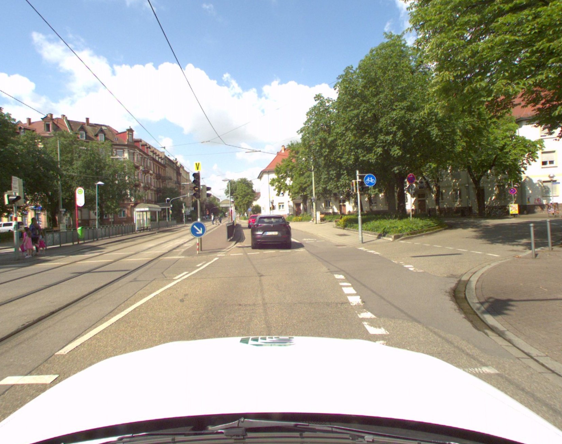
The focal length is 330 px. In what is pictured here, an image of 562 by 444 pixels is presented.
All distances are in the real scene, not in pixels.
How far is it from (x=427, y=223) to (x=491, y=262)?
1191cm

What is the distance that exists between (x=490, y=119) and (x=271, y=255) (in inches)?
353

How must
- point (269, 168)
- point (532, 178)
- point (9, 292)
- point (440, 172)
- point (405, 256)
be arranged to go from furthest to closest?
point (269, 168) > point (440, 172) > point (532, 178) > point (405, 256) > point (9, 292)

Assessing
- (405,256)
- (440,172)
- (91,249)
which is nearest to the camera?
(405,256)

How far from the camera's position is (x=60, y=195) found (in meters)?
33.4

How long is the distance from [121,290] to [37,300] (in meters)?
1.51

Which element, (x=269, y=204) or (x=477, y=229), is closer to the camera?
(x=477, y=229)

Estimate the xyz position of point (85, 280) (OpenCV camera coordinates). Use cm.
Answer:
(-502, 147, 825)

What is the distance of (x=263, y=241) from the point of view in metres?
13.9

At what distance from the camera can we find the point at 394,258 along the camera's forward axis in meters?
10.4

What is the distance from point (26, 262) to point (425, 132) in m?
21.0

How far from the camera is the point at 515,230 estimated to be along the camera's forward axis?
18.6 m

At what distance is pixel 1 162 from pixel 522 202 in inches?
1990

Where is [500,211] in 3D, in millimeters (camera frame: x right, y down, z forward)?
(22665, -1069, 35816)

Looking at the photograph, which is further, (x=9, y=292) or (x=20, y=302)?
(x=9, y=292)

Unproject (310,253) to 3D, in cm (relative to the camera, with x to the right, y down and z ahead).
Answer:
(107, 116, 1250)

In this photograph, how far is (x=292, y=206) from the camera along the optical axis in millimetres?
68217

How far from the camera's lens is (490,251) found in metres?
11.1

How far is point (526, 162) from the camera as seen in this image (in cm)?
3281

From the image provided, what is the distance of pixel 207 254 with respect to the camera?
1265 centimetres

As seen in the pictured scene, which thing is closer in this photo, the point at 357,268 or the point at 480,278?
the point at 480,278

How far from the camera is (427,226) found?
810 inches

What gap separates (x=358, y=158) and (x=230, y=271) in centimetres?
1439
